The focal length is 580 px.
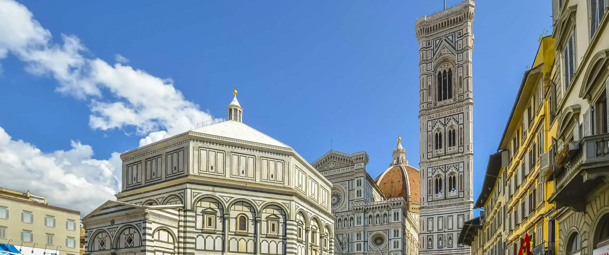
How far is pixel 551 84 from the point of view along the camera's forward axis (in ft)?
58.6

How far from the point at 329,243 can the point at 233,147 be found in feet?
45.4

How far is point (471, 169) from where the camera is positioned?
70000 millimetres

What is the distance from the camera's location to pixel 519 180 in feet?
80.3

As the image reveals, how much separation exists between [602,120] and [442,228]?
60180 millimetres

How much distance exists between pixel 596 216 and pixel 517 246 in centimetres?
1354

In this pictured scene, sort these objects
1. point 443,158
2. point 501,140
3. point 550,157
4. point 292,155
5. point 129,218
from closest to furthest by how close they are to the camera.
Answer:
point 550,157
point 501,140
point 129,218
point 292,155
point 443,158

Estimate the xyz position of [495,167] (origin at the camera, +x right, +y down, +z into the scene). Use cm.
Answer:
(1061, 223, 3244)

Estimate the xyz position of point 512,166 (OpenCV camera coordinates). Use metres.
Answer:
(9.41, 1.78, 26.34)

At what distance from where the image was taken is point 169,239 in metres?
35.3

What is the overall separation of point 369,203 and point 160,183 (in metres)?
40.6

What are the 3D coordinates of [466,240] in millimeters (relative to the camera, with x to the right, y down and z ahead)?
(15249, 10670, 55094)

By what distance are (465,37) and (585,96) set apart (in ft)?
210

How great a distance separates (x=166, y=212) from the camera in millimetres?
35344

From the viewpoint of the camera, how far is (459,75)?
73750 millimetres

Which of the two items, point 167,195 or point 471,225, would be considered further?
point 471,225

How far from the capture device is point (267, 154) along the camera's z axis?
4106cm

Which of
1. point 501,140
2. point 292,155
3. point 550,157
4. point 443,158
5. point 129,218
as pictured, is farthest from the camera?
point 443,158

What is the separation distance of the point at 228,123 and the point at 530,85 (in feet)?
84.8

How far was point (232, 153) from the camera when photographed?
39.7 metres

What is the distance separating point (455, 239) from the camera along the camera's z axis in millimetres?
69000

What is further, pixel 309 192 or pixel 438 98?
pixel 438 98

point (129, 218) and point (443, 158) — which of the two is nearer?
point (129, 218)
